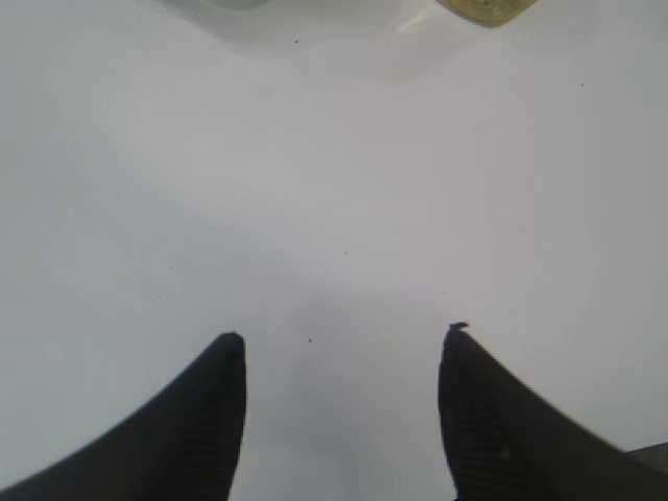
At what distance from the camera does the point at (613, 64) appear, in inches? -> 13.0 inches
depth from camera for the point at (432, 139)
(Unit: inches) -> 12.3 inches
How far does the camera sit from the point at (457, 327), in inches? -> 12.5 inches
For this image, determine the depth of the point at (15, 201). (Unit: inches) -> 11.0 inches
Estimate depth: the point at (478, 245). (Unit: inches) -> 12.6 inches
